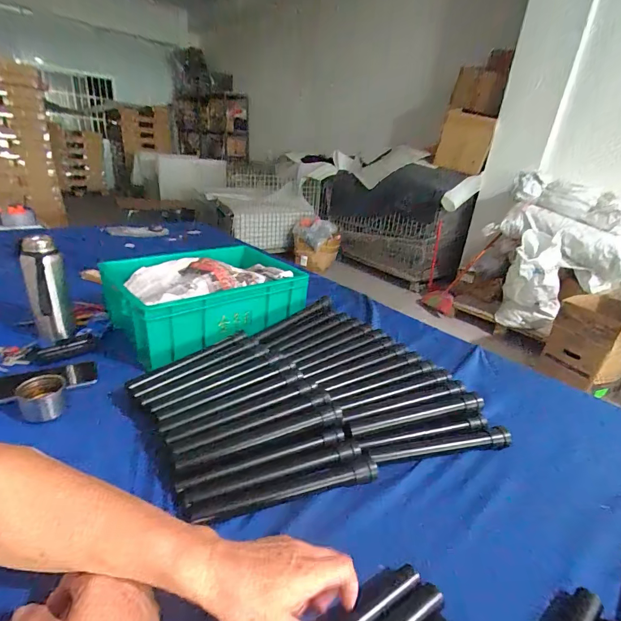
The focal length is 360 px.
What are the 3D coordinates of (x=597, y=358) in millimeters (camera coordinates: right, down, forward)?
(1369, 228, 1695)

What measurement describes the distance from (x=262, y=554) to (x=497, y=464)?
0.401 m

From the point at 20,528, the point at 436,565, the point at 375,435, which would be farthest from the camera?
the point at 375,435

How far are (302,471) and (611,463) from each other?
0.493 metres

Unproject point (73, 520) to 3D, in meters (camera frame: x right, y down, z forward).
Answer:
(-0.198, 0.175, 0.296)

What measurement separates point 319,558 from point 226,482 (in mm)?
182

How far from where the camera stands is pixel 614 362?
1.622 m

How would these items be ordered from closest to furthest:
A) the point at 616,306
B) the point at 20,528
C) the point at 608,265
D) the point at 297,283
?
the point at 20,528
the point at 297,283
the point at 616,306
the point at 608,265

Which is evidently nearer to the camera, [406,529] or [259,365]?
[406,529]

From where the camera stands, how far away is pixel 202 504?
1.427ft

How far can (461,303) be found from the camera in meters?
2.688

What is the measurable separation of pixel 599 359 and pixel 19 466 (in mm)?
2135

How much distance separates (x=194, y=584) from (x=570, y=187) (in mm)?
2813

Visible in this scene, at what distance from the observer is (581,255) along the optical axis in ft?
6.914

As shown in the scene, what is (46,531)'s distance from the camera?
0.946 ft

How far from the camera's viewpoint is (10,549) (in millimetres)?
286

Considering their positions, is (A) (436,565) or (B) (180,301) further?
(B) (180,301)

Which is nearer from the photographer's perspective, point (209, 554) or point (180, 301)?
point (209, 554)

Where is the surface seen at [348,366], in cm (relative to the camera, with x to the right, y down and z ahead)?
(7.3, 10.8, 69.0)

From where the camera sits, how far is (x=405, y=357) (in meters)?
0.718

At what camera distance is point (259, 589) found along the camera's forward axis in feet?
0.975

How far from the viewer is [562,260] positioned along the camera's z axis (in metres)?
2.135

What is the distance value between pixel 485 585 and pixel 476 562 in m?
0.023
